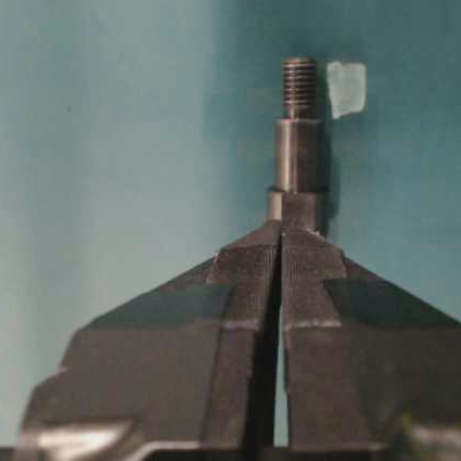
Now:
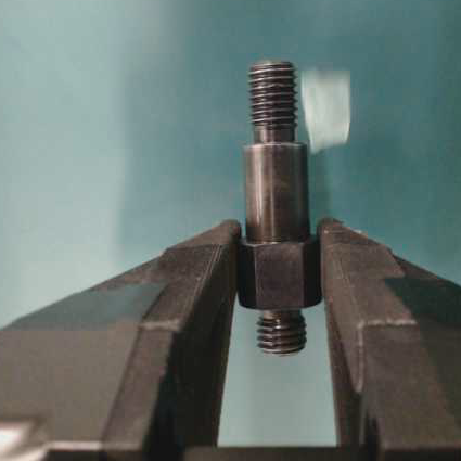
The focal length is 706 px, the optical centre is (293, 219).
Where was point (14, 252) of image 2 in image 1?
[79, 191]
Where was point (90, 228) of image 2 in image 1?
[144, 174]
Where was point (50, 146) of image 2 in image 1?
[113, 104]
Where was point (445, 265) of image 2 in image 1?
[436, 217]
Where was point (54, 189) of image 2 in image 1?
[115, 140]
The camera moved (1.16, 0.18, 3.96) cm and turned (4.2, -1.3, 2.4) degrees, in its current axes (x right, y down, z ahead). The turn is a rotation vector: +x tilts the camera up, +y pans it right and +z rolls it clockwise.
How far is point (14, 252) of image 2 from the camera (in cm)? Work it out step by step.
Match in image 1: (79, 191)
Lens distortion: small
Corrected for the turn = (79, 191) rotated by (-4.2, 1.3, -2.4) degrees = (96, 251)
Parallax in x = 96 - 14 = 82 px
Pixels from centre = 96 - 293 = -197 px
Depth = (focal length · move right - pixels from centre · move ahead) / parallax = (706 · 1.16 - (-197) · 3.96) / 82 = (818.96 - (-780.12)) / 82 = 1599.08 / 82 = 19.5 cm
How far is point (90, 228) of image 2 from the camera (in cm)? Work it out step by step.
Match in image 1: (144, 174)
Lens distortion: small
Corrected for the turn = (144, 174) rotated by (-4.2, 1.3, -2.4) degrees = (160, 232)
Parallax in x = 160 - 90 = 70 px
Pixels from centre = 160 - 293 = -133 px
Depth = (focal length · move right - pixels from centre · move ahead) / parallax = (706 · 1.16 - (-133) · 3.96) / 70 = (818.96 - (-526.68)) / 70 = 1345.64 / 70 = 19.2 cm
